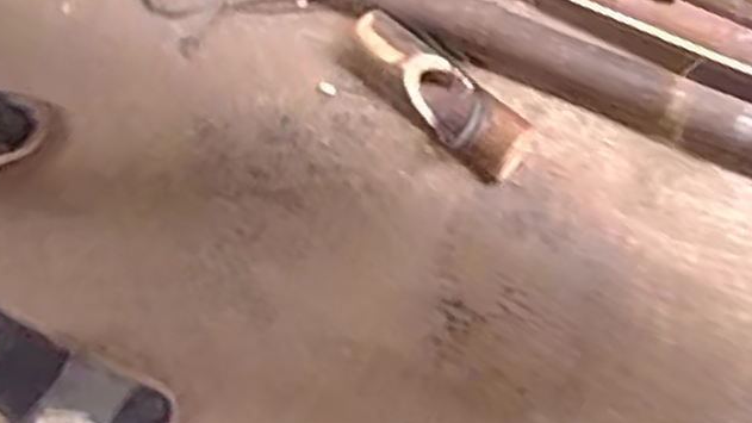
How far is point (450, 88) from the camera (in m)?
1.244
